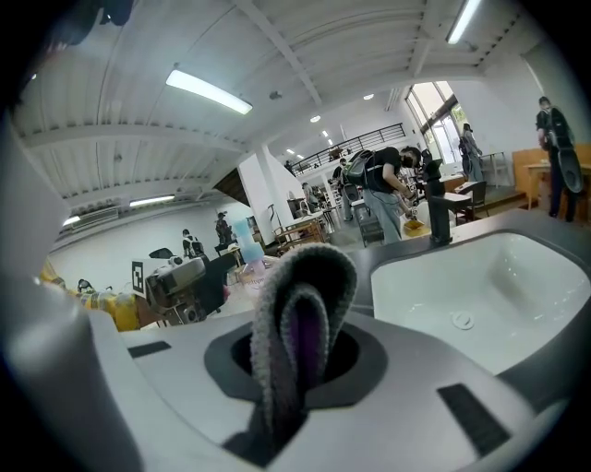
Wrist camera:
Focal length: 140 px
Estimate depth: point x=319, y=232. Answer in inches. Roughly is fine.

96 inches

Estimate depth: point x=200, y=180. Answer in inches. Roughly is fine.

136 inches

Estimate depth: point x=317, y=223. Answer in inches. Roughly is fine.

95 inches

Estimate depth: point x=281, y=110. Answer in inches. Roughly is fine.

84 inches

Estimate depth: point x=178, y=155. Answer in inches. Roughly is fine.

82 inches

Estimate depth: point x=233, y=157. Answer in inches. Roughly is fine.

120 inches

